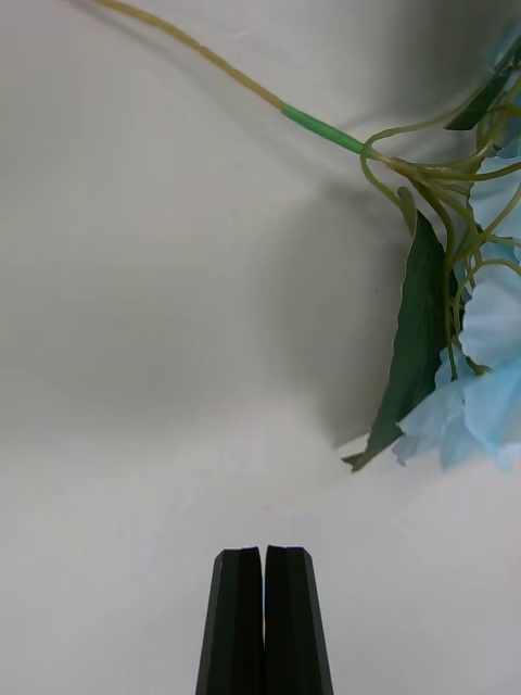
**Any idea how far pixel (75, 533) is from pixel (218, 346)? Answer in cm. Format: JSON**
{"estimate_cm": 10.5}

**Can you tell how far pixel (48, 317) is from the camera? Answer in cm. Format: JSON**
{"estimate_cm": 16.5}

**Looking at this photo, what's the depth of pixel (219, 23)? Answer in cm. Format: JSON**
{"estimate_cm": 14.6}

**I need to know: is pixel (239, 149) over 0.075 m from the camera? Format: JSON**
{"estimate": true}

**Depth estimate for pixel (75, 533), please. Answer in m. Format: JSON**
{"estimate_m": 0.185}

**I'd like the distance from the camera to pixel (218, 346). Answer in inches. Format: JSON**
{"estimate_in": 6.7}

